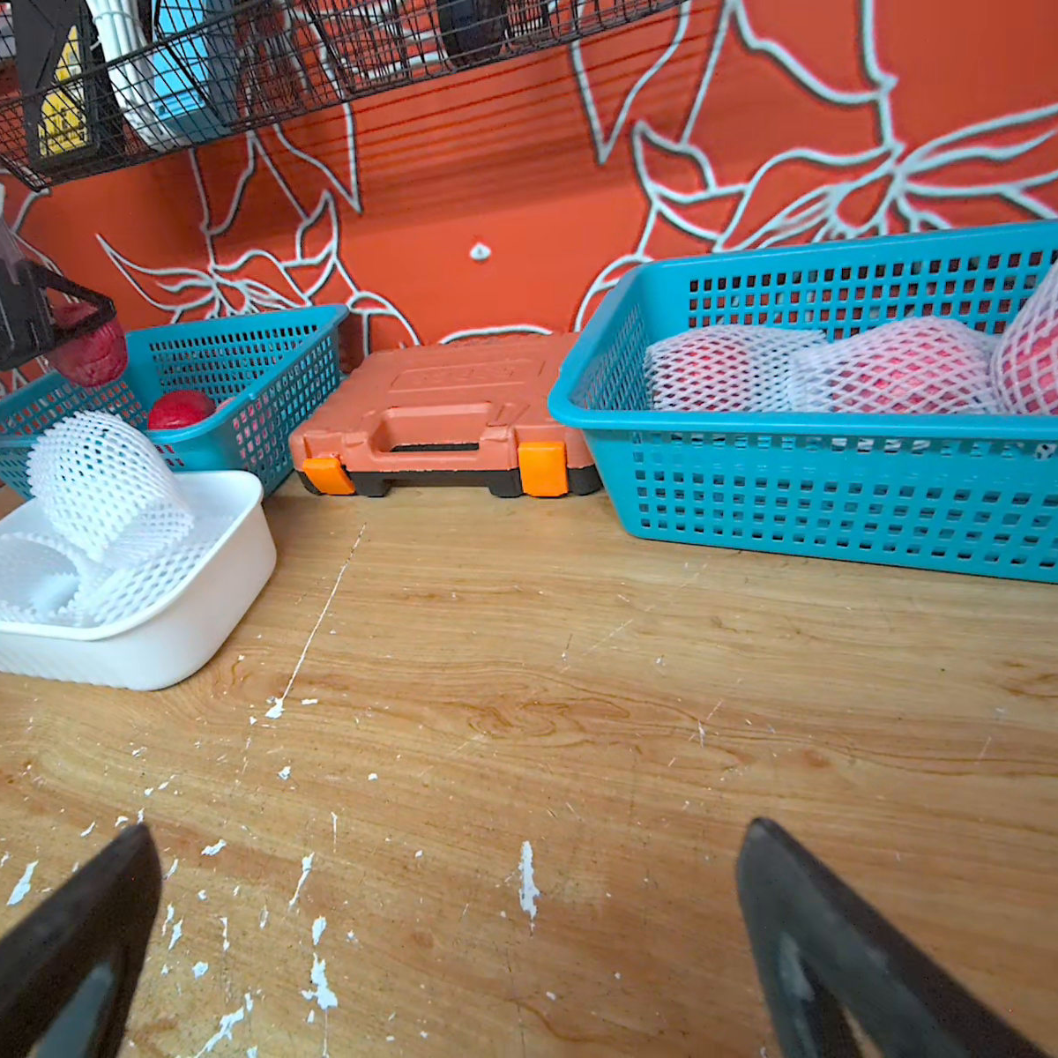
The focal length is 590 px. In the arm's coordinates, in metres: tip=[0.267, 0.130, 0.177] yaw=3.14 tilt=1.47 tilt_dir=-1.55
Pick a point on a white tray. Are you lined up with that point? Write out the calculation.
White tray: pixel (211, 642)
Where the gripper would land if lowered straight down: below the picture
Offset right in the picture ≈ -0.194 m
Offset up in the picture ≈ 0.235 m
Picture right, in the arm's axes = (cos(yaw), sin(yaw)) = (cos(3.14), sin(3.14)) = (-1.000, 0.002)
Picture up, in the arm's axes = (-sin(yaw), cos(yaw)) = (-0.002, -1.000)
Move = offset right × picture right + offset up × picture up = -0.194 × (-1.000, 0.002) + 0.235 × (-0.002, -1.000) = (0.194, -0.235) m
Goal = tip + move = (0.267, 0.130) + (0.194, -0.235) = (0.461, -0.105) m
Length of the move = √(0.194² + (-0.235)²) = 0.305 m
Lined up (within 0.02 m)? 0.305 ≥ 0.02, so no
